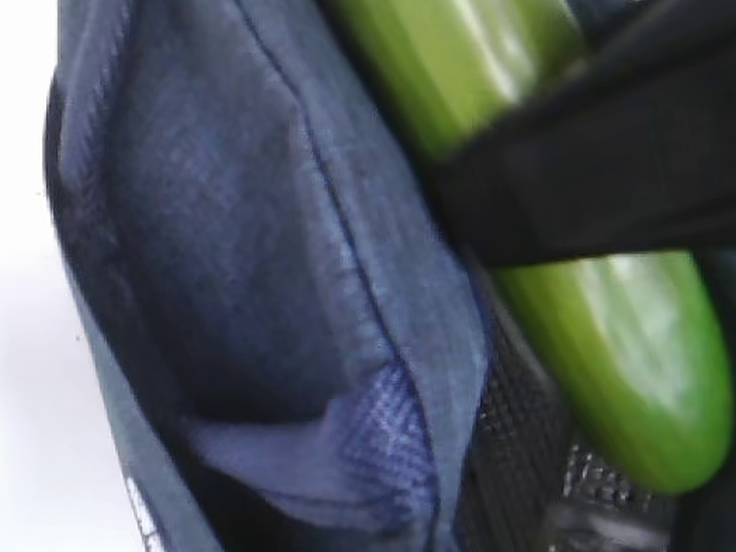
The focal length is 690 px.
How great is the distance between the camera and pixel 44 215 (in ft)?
1.08

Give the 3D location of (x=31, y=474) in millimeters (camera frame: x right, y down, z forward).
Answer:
(-137, 80, 290)

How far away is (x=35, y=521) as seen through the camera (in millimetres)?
284

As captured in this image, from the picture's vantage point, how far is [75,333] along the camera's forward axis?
0.31 metres

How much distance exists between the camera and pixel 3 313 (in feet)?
1.02

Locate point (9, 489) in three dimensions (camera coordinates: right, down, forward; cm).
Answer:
(-14.4, 8.6, 28.7)

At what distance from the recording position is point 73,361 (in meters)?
0.31

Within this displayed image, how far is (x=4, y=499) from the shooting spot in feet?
0.94

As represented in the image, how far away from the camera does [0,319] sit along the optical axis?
31.0 centimetres

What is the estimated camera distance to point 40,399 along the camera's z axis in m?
0.30

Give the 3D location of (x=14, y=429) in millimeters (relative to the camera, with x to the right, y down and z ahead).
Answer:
(-147, 63, 295)

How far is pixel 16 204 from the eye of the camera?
33.0 cm
